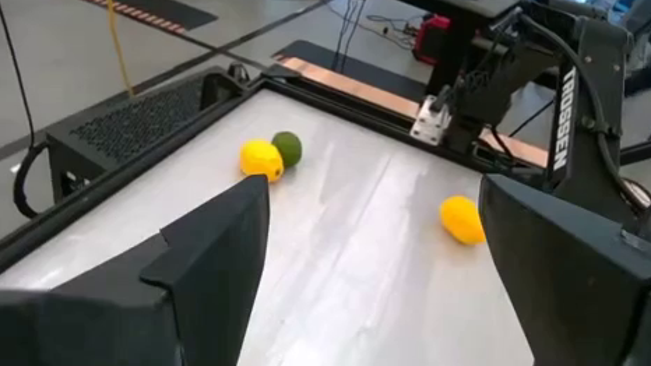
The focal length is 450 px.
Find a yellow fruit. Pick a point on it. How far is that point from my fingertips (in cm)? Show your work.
Where the fingertips would meet: at (375, 202), depth: about 11.0 cm
Yellow fruit: at (458, 211), depth: about 58.6 cm
Forward = object depth - fingertip depth = 58.6 - 11.0 = 47.6 cm
Right of the fingertips: about 15.2 cm
Down from the fingertips: about 9.5 cm
Distance = sqrt(forward^2 + right^2 + down^2) = sqrt(47.6^2 + 15.2^2 + 9.5^2) = 50.9 cm
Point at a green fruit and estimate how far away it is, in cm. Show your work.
Location: (288, 144)
Edges: (280, 132), (297, 163)
Apparent size = sqrt((297 - 280)^2 + (163 - 132)^2) = 35 px
Real size: about 4.9 cm
Depth = focal length * real size / apparent size = 450 * 4.9 / 35 = 63.0 cm
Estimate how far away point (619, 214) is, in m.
0.312
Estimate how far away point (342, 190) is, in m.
0.630
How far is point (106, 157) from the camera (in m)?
0.983
